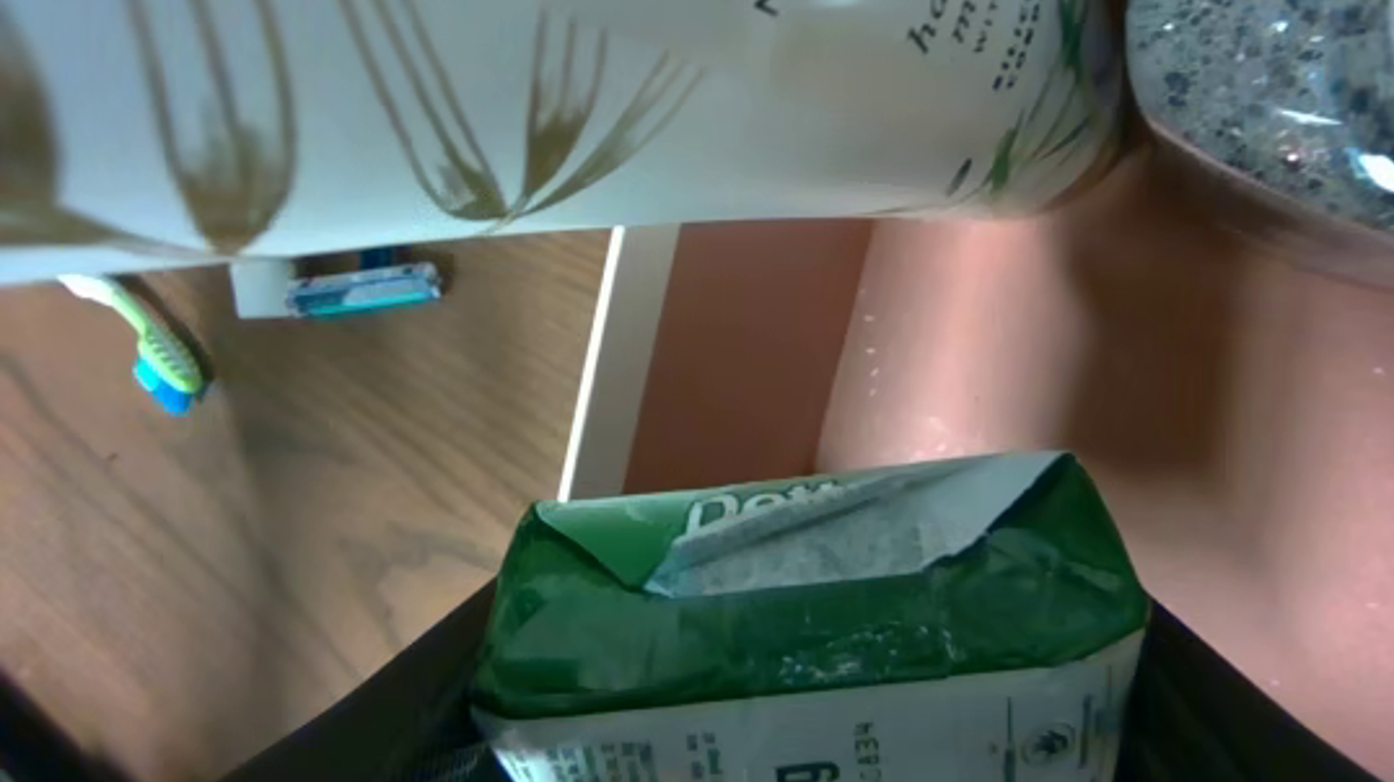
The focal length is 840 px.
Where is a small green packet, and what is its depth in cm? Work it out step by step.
Position in the image: (858, 630)
Endpoints: (491, 621), (1146, 621)
Span in the image = 1146 − 491 = 655 px
Physical span ≈ 5.5 cm
Depth = focal length × physical span ÷ span in the image = 840 × 5.5 ÷ 655 = 7.1 cm
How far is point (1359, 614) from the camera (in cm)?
15.7
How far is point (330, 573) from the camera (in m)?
0.283
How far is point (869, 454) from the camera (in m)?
0.196
